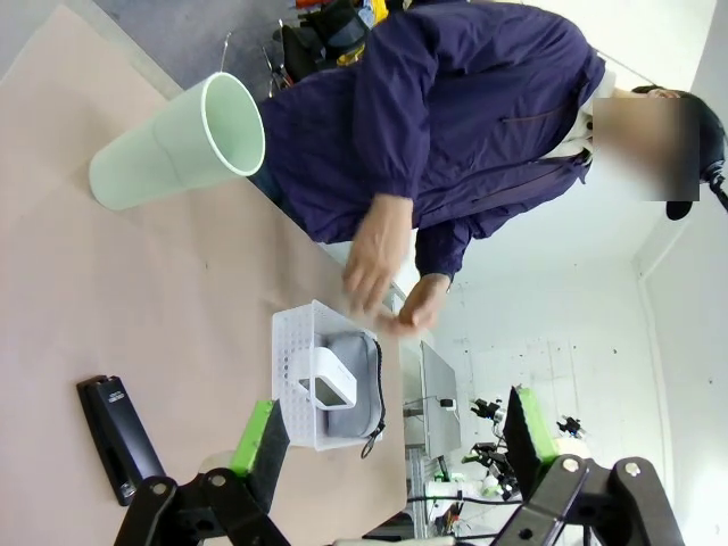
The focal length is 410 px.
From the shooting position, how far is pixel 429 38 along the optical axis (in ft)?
1.595

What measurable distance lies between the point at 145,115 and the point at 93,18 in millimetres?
1226

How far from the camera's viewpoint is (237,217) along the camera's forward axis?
1.832 feet

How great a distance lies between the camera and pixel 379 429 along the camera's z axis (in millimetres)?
709

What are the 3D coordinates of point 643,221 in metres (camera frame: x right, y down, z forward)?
(2.192, -0.456, 2.707)

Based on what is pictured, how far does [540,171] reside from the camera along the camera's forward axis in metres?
0.691

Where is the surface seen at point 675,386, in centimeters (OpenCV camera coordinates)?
(244.1, 84.1, 251.2)

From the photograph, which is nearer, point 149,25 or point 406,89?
point 406,89

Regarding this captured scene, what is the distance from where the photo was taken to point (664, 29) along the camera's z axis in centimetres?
163.7

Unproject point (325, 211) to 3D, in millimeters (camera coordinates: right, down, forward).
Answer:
(-73, -129, 770)

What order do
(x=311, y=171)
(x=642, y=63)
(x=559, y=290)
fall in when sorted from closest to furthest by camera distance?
(x=311, y=171)
(x=642, y=63)
(x=559, y=290)

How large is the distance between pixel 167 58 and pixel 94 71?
1.469 meters

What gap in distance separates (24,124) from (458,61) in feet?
1.734

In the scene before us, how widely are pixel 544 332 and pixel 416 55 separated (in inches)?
130.96

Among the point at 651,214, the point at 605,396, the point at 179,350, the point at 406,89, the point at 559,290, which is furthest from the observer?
the point at 559,290

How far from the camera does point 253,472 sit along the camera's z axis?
10.0cm

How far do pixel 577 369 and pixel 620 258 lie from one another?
41.98 inches

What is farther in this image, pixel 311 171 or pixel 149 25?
pixel 149 25

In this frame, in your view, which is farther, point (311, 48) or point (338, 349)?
point (311, 48)

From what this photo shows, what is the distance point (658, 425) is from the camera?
8.664ft

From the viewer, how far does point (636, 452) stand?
2.653 metres

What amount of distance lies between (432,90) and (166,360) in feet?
1.711

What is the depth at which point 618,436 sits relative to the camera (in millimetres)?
2776
